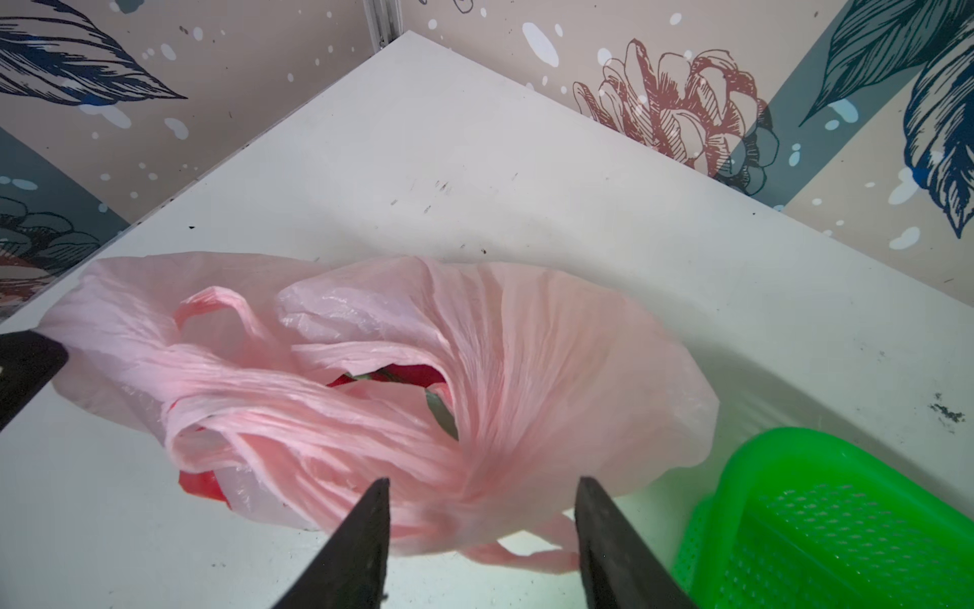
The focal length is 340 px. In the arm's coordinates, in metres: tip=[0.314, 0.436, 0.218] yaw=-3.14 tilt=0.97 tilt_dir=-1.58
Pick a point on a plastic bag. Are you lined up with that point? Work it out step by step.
Plastic bag: pixel (201, 366)
Going straight down, the gripper lands at: (481, 499)
Error right in the picture ≈ -0.128 m
Error up in the picture ≈ 0.046 m
Picture right, in the arm's axes = (cos(yaw), sin(yaw)) = (cos(-3.14), sin(-3.14)) = (-1.000, -0.002)
Picture up, in the arm's axes = (-sin(yaw), cos(yaw)) = (0.002, -1.000)
Move = error right · picture right + error up · picture up = -0.128 · (-1.000, -0.002) + 0.046 · (0.002, -1.000) = (0.128, -0.046) m
Goal = tip + move = (0.314, 0.436) + (0.128, -0.046) = (0.442, 0.390) m
Length of the move = √(0.128² + (-0.046)²) = 0.136 m
Lined up (within 0.02 m)? 0.136 ≥ 0.02, so no
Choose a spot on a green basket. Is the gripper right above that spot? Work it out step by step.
Green basket: pixel (816, 529)
Going straight down, the gripper lands at: (481, 499)
Error right in the picture ≈ 0.246 m
Error up in the picture ≈ -0.016 m
Picture right, in the arm's axes = (cos(yaw), sin(yaw)) = (cos(-3.14), sin(-3.14)) = (-1.000, -0.002)
Picture up, in the arm's axes = (-sin(yaw), cos(yaw)) = (0.002, -1.000)
Move = error right · picture right + error up · picture up = 0.246 · (-1.000, -0.002) + (-0.016) · (0.002, -1.000) = (-0.246, 0.016) m
Goal = tip + move = (0.314, 0.436) + (-0.246, 0.016) = (0.068, 0.452) m
Length of the move = √((-0.246)² + 0.016²) = 0.247 m
Lined up (within 0.02 m)? 0.247 ≥ 0.02, so no
